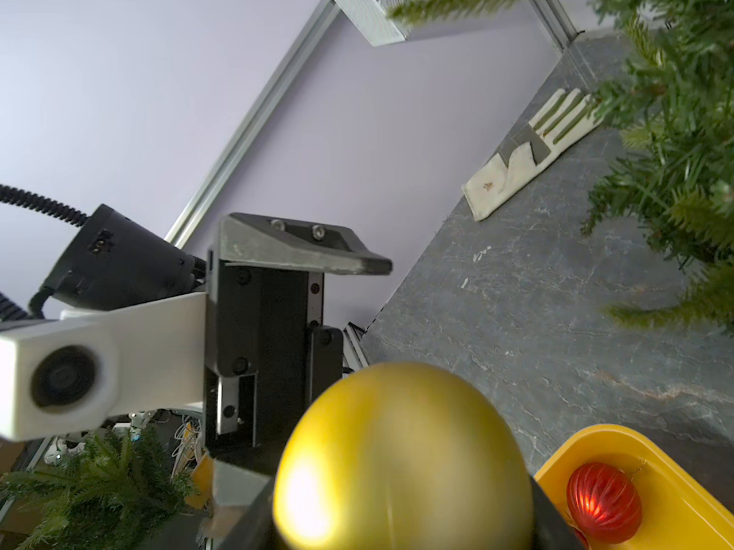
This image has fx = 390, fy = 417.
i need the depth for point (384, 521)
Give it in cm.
6.3 centimetres.
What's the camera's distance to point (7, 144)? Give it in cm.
60.9 centimetres.
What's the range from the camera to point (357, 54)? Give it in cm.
68.0 centimetres.
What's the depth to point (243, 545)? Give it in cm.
7.2 centimetres.
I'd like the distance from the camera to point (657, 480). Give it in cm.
31.2 centimetres.
